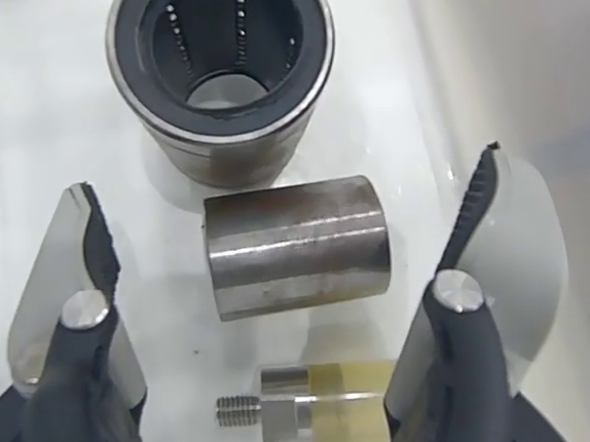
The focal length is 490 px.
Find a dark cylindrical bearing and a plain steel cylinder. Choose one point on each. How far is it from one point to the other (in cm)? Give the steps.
Dark cylindrical bearing: pixel (218, 29), depth ≈ 14.0 cm
Plain steel cylinder: pixel (314, 244), depth ≈ 13.3 cm
Gap in the image plane ≈ 6.6 cm
Depth gap = 14.0 − 13.3 = 0.7 cm
Straight-line distance = √(gap in the image plane² + depth gap²) = √(6.6² + 0.7²) = 6.6 cm
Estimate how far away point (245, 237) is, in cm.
13.4
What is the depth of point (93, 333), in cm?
8.3
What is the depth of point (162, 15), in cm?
11.5
